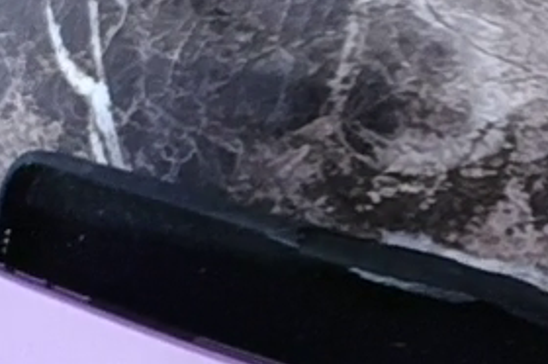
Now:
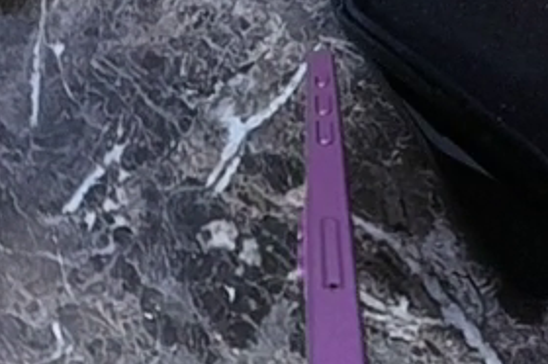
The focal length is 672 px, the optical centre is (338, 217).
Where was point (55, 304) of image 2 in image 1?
out of view
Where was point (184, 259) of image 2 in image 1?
out of view
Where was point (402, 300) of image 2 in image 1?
out of view
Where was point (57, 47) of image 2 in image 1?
out of view
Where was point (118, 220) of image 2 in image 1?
out of view
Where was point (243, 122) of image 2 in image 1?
out of view
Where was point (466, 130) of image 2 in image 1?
out of view
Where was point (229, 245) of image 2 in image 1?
out of view
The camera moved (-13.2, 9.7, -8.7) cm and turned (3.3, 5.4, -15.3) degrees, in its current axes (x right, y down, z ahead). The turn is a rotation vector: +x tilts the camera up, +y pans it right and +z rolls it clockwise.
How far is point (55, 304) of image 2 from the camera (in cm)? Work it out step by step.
Same point in image 1: out of view, so can't triangulate
Estimated depth ≈ 26.1 cm
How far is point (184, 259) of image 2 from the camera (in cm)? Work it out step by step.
Same point in image 1: out of view, so can't triangulate
Estimated depth ≈ 24.8 cm
